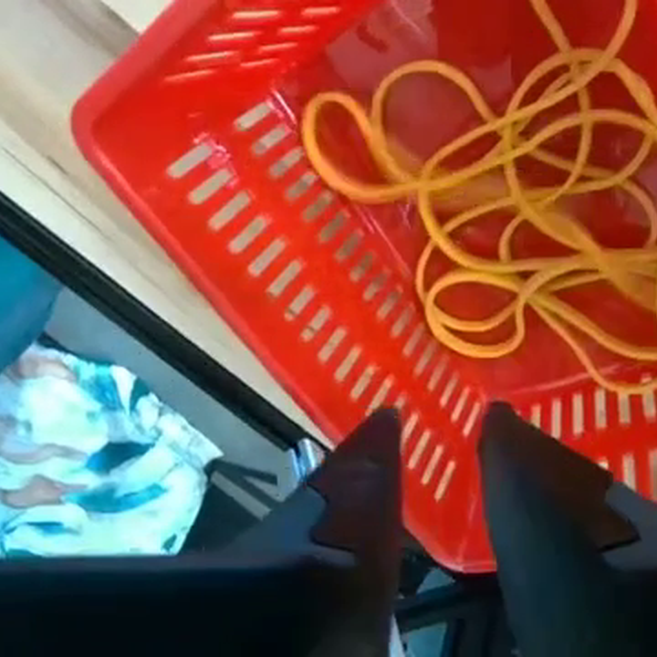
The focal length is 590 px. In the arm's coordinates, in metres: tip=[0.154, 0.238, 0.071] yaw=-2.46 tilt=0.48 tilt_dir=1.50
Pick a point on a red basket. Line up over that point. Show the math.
Red basket: at (252, 203)
Where the gripper would land: (518, 238)
Gap right in the picture ≈ -0.063 m
Gap up in the picture ≈ 0.013 m
Picture right, in the arm's axes = (cos(yaw), sin(yaw)) = (cos(-2.46), sin(-2.46)) = (-0.777, -0.630)
Picture up, in the arm's axes = (-sin(yaw), cos(yaw)) = (0.630, -0.777)
Move = gap right × picture right + gap up × picture up = -0.063 × (-0.777, -0.630) + 0.013 × (0.630, -0.777) = (0.057, 0.030) m
New position = tip + move = (0.154, 0.238) + (0.057, 0.030) = (0.211, 0.268) m
Distance to move = √(0.057² + 0.030²) = 0.064 m
Lined up before the move (within 0.02 m)? 0.064 ≥ 0.02, so no
